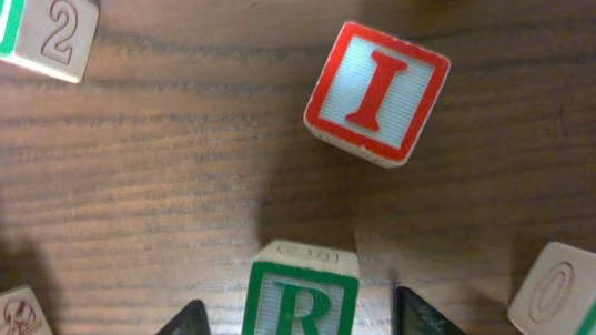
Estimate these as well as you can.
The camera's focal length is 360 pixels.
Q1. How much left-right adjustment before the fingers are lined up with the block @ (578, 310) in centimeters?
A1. 7.3 centimetres right

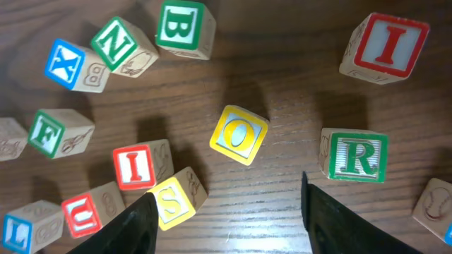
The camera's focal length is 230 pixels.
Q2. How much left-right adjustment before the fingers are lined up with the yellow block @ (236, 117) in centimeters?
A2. 0.7 centimetres right

